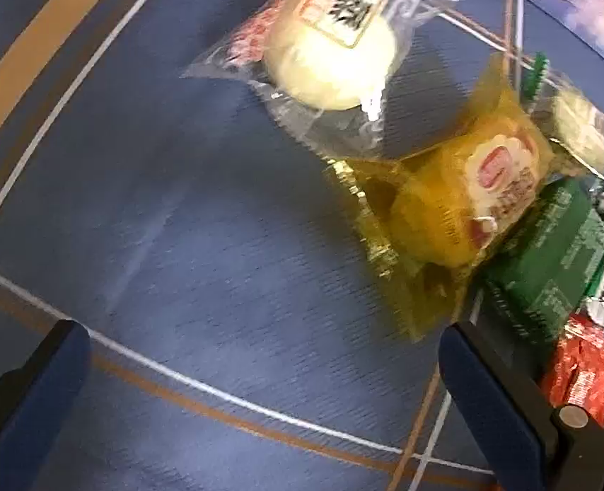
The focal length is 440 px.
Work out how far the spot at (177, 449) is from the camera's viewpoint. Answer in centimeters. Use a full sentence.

Along the camera's viewing axis, the spot at (177, 449) is 14.1 cm out.

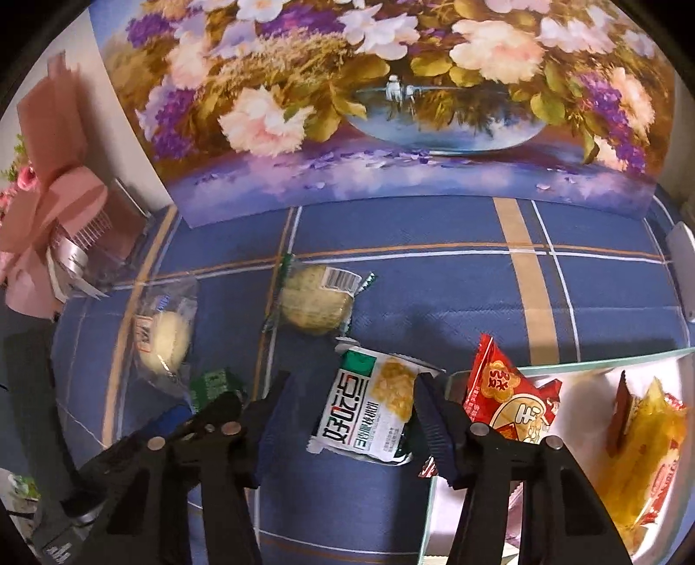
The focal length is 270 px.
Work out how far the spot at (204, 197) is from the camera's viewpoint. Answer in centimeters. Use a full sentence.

Along the camera's viewing axis, the spot at (204, 197) is 25.0 cm out.

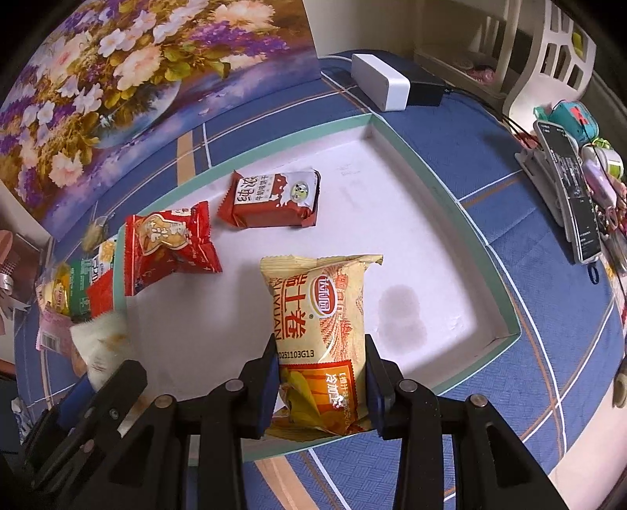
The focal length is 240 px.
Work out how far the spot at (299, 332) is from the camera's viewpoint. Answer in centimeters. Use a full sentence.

Along the camera's viewing axis, the spot at (299, 332) is 9.5 cm out.

